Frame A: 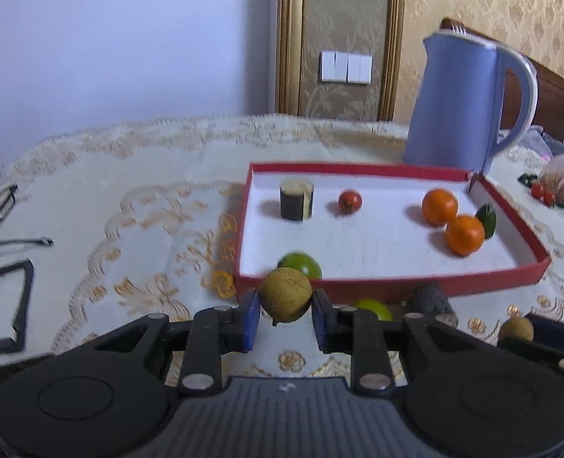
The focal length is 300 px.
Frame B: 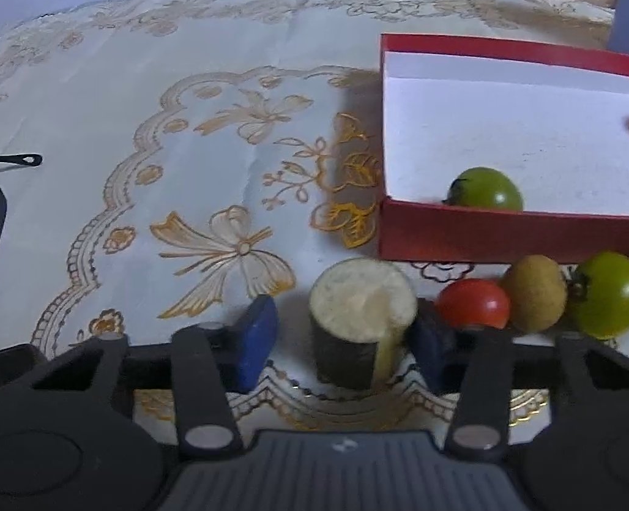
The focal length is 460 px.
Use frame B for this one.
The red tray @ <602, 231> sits 0.164 meters from the camera.
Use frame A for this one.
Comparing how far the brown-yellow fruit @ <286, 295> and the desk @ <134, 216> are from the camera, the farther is the desk.
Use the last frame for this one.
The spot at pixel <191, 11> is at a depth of 0.466 meters.
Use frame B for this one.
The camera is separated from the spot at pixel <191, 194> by 0.234 meters.
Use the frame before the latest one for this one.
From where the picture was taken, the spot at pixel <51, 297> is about 0.214 meters away.
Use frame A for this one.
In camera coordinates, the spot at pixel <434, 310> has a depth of 0.186 meters.
